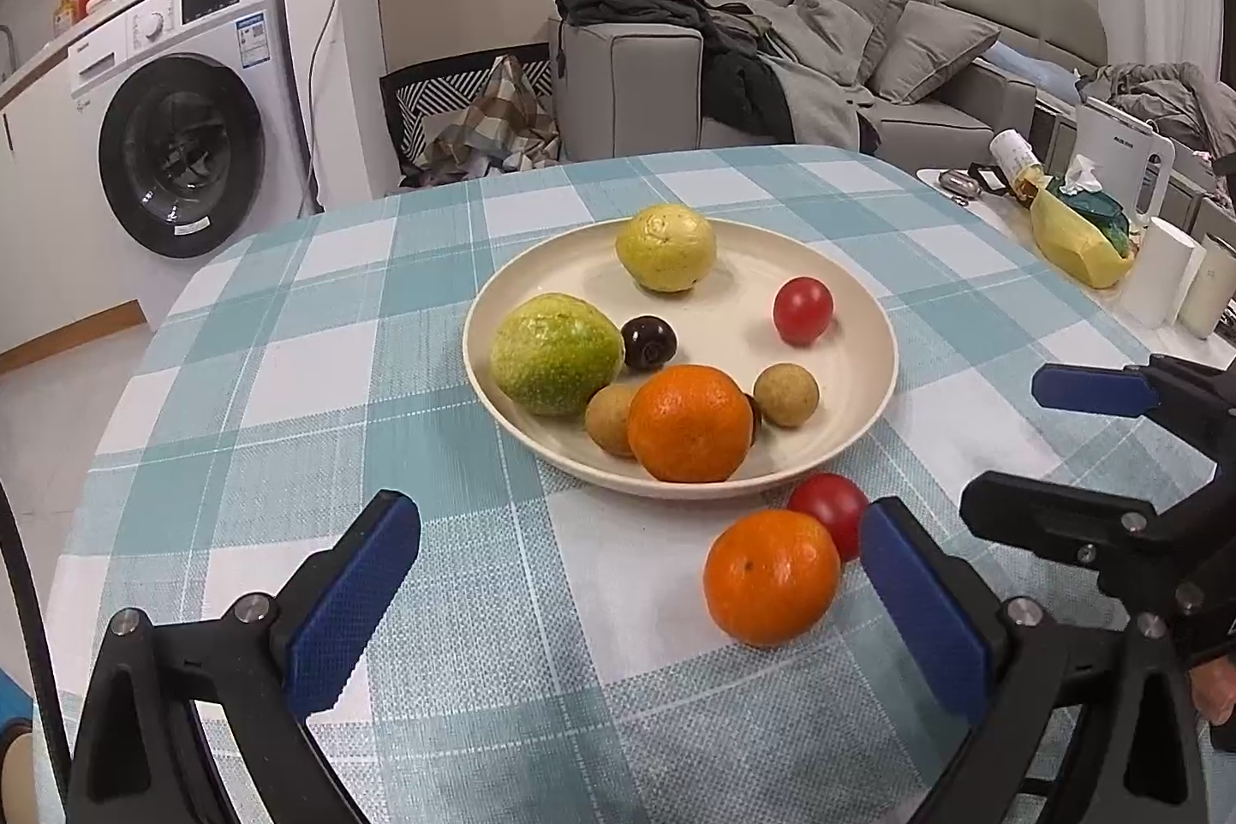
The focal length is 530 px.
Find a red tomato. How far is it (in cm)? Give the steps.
Location: (802, 314)
Edge pixels: (786, 342), (817, 280)
Span in pixels = √((817 - 786)² + (342 - 280)²) = 69 px
True span ≈ 3.4 cm
Depth = focal length · true span / span in pixels = 530 · 3.4 / 69 = 26.1 cm
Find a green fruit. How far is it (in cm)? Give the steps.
Location: (554, 349)
Edge pixels: (510, 397), (597, 310)
Span in pixels = √((597 - 510)² + (397 - 310)²) = 123 px
True span ≈ 4.7 cm
Depth = focal length · true span / span in pixels = 530 · 4.7 / 123 = 20.3 cm
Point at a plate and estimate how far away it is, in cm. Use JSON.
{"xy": [720, 322], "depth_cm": 26.8}
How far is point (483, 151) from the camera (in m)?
1.395
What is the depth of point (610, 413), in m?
0.186
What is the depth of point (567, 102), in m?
1.264
